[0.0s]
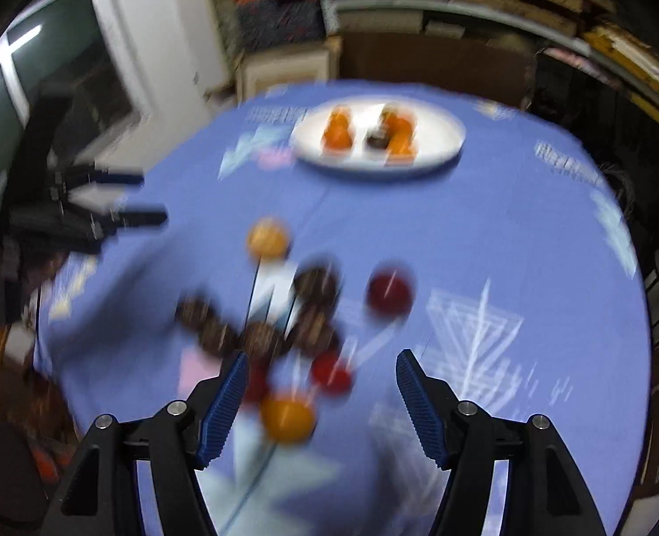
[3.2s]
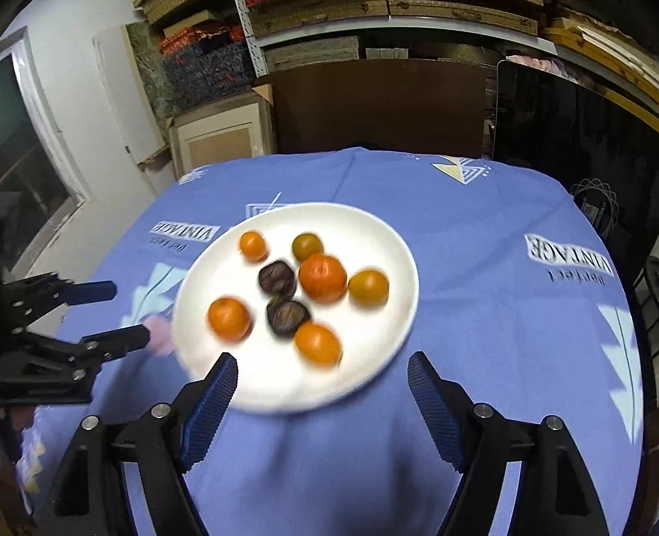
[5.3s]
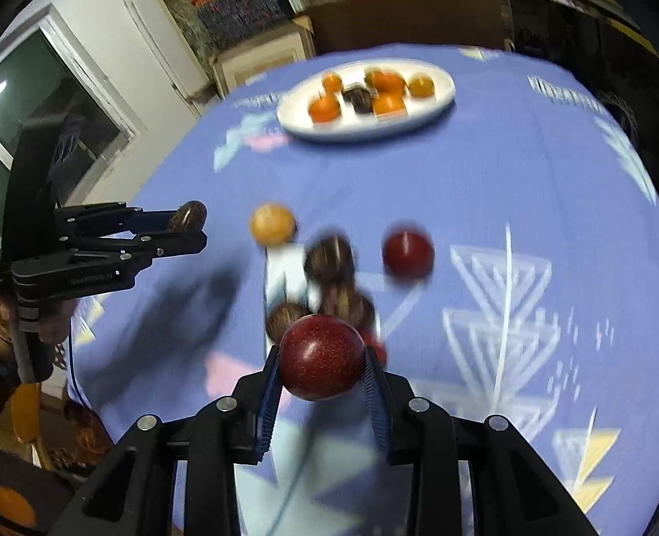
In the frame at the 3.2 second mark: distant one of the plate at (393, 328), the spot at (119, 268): The spot at (119, 268).
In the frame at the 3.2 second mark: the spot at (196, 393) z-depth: 76 millimeters.
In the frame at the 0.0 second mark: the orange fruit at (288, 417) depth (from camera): 145 millimeters.
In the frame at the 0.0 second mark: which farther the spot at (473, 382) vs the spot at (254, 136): The spot at (254, 136).
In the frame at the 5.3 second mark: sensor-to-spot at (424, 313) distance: 179 millimeters.
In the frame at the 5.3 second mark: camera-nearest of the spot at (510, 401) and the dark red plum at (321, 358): The dark red plum at (321, 358).
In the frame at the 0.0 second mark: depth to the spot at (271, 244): 242 millimeters.
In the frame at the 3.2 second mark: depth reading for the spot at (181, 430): 60 millimeters.
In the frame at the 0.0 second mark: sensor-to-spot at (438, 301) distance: 212 millimeters.
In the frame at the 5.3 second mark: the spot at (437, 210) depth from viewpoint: 218 millimeters.
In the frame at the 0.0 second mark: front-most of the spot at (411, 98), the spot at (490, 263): The spot at (490, 263).
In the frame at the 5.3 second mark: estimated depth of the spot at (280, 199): 287 millimeters.
